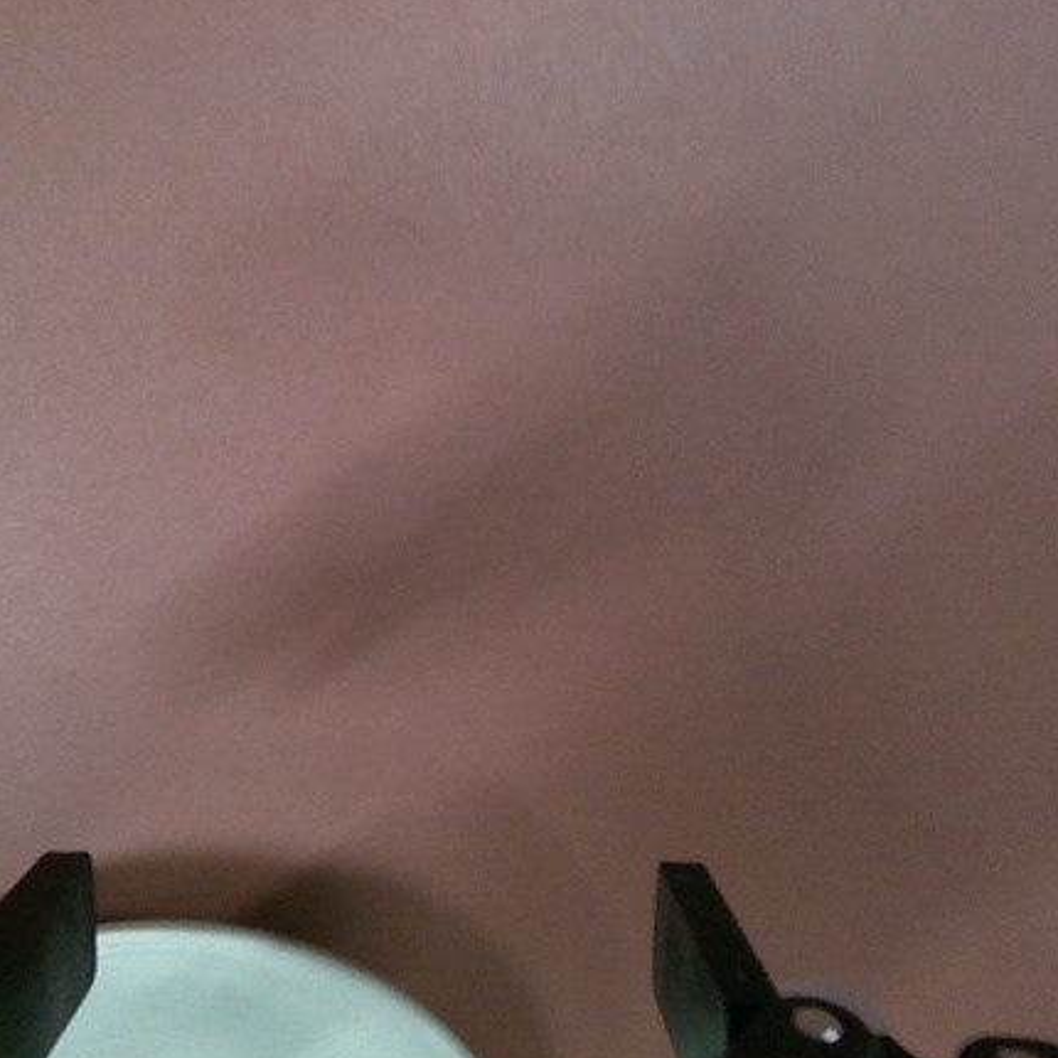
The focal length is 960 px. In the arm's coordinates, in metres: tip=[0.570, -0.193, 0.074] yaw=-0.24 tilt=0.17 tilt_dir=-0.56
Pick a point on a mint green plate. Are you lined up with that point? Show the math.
Mint green plate: pixel (210, 1027)
Spot straight below the gripper: (347, 749)
Gap right in the image ≈ -0.037 m
Gap up in the image ≈ -0.071 m
Image right, in the arm's axes = (cos(yaw), sin(yaw)) = (cos(-0.24), sin(-0.24)) = (0.971, -0.238)
Image up, in the arm's axes = (-sin(yaw), cos(yaw)) = (0.238, 0.971)
Move = gap right × image right + gap up × image up = -0.037 × (0.971, -0.238) + (-0.071) × (0.238, 0.971) = (-0.053, -0.060) m
New position = tip + move = (0.570, -0.193) + (-0.053, -0.060) = (0.517, -0.253) m
Length of the move = √((-0.053)² + (-0.060)²) = 0.080 m
Lined up (within 0.02 m)? 0.080 ≥ 0.02, so no
